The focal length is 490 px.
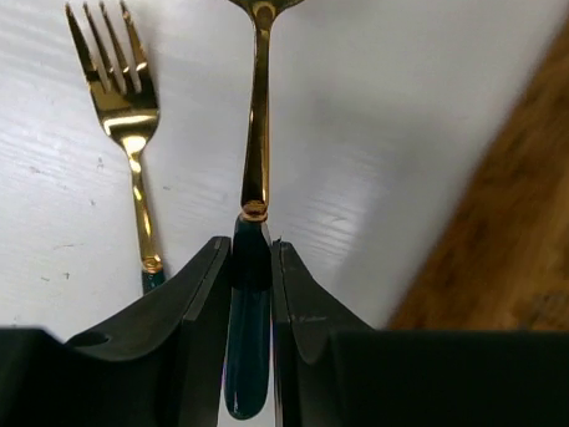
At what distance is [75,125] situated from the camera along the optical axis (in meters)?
0.181

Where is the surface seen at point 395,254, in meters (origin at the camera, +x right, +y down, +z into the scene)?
(0.049, 0.018, 0.220)

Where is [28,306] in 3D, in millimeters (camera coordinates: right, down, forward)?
(-116, 42, 217)

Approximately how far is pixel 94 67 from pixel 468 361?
0.171 m

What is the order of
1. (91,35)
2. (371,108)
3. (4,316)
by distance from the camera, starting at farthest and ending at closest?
(4,316) → (371,108) → (91,35)

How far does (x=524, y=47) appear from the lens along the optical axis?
182mm

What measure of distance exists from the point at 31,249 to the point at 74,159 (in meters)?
0.047

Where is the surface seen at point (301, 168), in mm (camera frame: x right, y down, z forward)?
(7, -18, 197)

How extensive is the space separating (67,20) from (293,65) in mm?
81

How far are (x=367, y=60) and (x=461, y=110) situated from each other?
1.70 inches

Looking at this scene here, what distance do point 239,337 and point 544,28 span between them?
155 millimetres

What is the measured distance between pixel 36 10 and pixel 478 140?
6.78 inches

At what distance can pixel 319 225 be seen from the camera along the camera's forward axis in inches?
8.27

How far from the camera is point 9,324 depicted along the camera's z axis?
220mm

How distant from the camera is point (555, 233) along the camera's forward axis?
0.499ft

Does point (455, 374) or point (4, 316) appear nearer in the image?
point (455, 374)

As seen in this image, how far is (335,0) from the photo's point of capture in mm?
169

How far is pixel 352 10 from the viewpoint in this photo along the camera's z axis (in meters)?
0.171

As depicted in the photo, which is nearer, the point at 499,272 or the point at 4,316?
the point at 499,272

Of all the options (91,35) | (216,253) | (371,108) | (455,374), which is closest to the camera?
(455,374)

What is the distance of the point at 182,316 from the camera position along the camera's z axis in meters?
0.086

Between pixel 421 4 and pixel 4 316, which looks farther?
pixel 4 316

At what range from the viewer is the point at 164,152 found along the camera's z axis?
18.9cm
